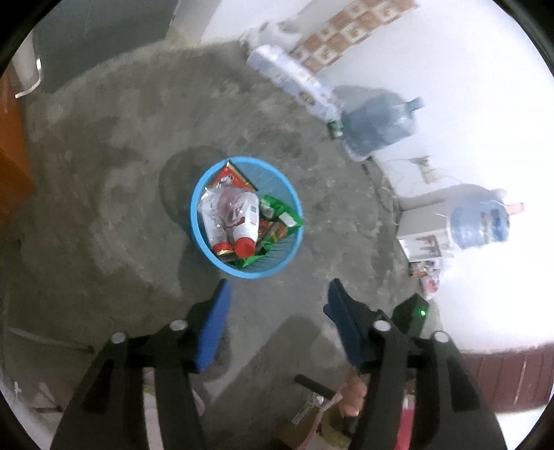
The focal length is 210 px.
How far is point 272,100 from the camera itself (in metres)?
0.790

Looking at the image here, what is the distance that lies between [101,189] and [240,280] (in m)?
0.471

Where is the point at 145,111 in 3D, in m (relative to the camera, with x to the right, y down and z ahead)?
(-0.408, -0.376, 0.489)

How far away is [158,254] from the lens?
47.8cm

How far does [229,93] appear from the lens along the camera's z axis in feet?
2.204

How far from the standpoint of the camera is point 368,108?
86.0 cm

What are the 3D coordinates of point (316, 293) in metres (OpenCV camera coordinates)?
(0.144, 0.223, 0.749)

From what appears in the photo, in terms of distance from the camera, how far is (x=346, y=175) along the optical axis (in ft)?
3.190

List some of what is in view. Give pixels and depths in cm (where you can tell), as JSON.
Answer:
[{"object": "red wrapper", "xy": [232, 177], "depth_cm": 42.5}, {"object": "red cap", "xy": [245, 247]}, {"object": "blue mesh basket", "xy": [194, 211]}, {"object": "crumpled clear plastic cup", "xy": [215, 208]}]

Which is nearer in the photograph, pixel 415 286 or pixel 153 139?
pixel 153 139

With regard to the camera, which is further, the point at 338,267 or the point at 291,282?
the point at 338,267

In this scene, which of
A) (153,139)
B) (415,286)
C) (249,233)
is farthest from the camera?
(415,286)

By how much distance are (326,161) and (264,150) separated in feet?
1.072

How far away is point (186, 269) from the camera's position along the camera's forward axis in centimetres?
51.4

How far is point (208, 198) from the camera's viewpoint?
1.342ft

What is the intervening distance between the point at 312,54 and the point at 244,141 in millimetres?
630

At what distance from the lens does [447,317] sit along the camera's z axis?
152.2cm

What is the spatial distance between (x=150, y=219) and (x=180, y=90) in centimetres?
47.1
